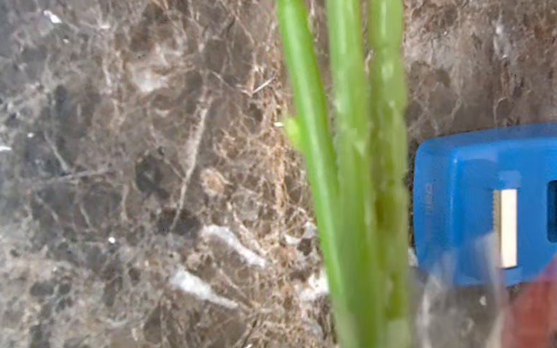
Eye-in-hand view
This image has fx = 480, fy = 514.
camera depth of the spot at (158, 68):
15.9 centimetres
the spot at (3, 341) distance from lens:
15.8 centimetres
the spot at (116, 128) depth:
15.8 centimetres
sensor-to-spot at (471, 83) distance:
18.7 centimetres
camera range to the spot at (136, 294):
16.5 centimetres
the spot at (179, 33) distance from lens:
15.9 centimetres
